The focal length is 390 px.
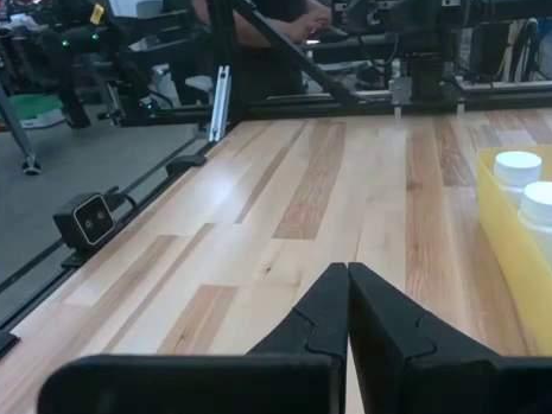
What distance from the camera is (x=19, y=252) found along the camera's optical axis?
205.0 cm

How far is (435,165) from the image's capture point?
48.7 centimetres

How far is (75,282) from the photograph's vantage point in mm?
384

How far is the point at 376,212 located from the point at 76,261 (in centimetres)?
31.6

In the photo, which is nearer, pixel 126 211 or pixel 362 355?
pixel 362 355

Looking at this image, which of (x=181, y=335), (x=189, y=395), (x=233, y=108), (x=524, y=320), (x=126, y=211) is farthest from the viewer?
(x=233, y=108)

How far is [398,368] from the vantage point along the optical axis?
61mm

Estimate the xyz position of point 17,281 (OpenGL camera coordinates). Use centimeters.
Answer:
(-116.0, -33.8, -183.2)

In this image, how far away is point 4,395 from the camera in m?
0.280

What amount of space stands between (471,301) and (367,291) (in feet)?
0.783

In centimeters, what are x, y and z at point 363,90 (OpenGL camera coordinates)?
(19.3, 25.4, -82.7)

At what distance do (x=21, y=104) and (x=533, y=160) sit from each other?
12.997ft

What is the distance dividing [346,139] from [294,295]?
36.3 cm

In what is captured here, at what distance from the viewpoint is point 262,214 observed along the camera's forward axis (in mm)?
443

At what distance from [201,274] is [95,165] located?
9.766 ft

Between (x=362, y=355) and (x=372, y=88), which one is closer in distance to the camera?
(x=362, y=355)

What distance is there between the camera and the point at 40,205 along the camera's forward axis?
251.1cm

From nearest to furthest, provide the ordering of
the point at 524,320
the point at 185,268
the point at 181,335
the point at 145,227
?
the point at 524,320
the point at 181,335
the point at 185,268
the point at 145,227

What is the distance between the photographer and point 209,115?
0.802 m

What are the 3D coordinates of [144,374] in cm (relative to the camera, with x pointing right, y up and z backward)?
(-1.2, -1.5, -3.6)

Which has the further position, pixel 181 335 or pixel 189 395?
pixel 181 335

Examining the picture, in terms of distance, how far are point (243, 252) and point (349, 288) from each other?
303mm

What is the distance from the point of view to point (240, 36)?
2.476ft
